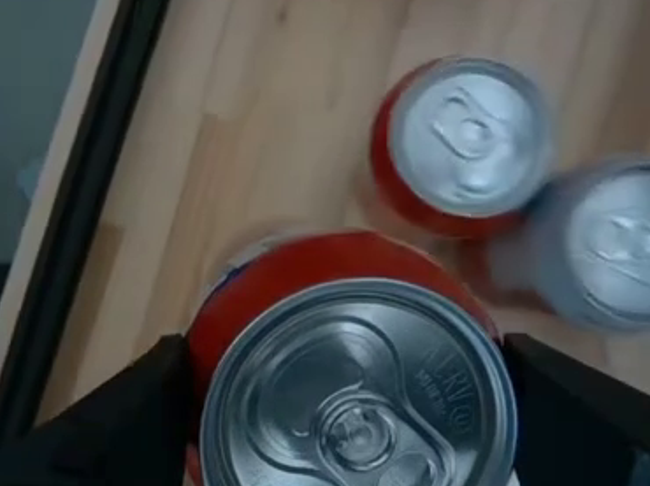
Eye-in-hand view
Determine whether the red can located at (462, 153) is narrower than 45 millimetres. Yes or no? No.
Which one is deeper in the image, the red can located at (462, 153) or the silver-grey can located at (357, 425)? The red can.
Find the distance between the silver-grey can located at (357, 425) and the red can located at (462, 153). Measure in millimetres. 125 millimetres.
